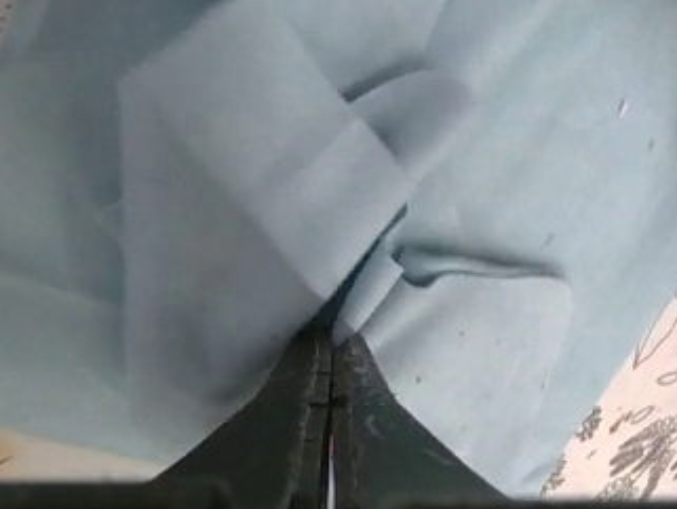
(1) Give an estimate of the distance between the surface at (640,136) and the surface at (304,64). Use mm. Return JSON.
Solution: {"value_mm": 66}
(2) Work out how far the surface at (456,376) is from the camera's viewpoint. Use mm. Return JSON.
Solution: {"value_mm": 160}
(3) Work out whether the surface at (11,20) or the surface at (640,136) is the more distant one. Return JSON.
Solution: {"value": "surface at (640,136)"}
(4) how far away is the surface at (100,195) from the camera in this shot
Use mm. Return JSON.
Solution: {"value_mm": 132}
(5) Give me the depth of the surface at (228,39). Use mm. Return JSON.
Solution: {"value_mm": 122}
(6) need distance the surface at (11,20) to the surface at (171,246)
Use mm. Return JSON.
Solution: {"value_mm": 41}
